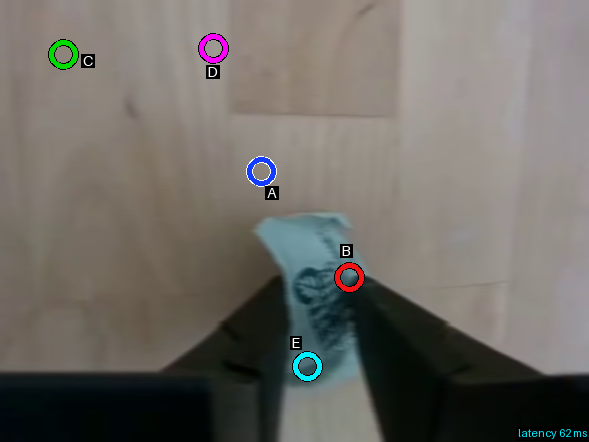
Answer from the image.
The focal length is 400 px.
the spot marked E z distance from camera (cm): 10.1
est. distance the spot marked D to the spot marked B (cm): 6.7
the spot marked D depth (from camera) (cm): 9.9
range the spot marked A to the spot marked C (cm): 5.4
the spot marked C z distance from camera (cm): 8.8
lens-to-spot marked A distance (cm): 10.7
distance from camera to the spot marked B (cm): 10.1
